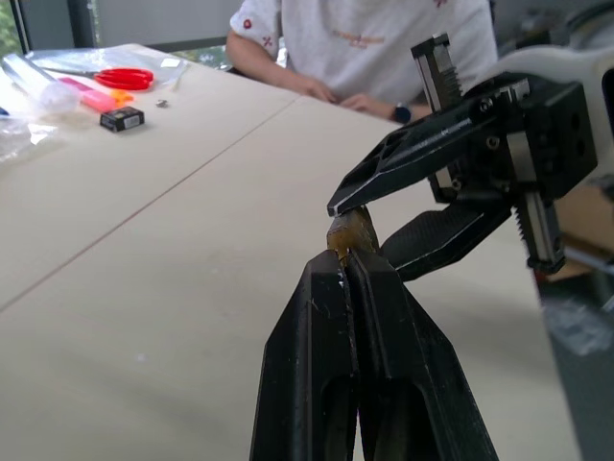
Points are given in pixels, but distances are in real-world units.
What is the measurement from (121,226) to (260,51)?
0.648m

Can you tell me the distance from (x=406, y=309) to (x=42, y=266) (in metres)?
0.285

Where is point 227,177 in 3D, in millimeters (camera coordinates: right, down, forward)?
(-82, -58, 399)

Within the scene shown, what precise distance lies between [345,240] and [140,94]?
1.707 ft

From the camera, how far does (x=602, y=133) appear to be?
13.4 centimetres

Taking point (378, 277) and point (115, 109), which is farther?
point (115, 109)

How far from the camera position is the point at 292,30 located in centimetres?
78.6

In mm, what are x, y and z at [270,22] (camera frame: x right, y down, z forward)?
(-76, -450, 802)

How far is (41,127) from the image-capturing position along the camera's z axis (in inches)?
15.81

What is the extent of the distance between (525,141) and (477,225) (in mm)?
33

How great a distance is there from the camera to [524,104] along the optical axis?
0.127 meters

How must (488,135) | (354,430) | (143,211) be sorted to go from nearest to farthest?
1. (354,430)
2. (488,135)
3. (143,211)

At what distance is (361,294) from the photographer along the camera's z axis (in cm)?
7.3

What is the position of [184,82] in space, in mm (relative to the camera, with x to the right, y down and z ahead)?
(-190, -237, 591)

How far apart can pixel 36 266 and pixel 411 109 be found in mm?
713

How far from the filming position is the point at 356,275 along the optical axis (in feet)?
0.257

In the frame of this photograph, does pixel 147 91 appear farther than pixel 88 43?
No

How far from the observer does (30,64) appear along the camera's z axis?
47.5 centimetres

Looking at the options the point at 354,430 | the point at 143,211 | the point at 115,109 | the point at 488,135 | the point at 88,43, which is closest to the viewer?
the point at 354,430

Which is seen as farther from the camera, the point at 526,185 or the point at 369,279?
the point at 526,185

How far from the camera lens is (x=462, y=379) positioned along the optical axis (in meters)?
0.061

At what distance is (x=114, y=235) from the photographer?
0.302m

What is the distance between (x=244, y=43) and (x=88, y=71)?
39.6 cm
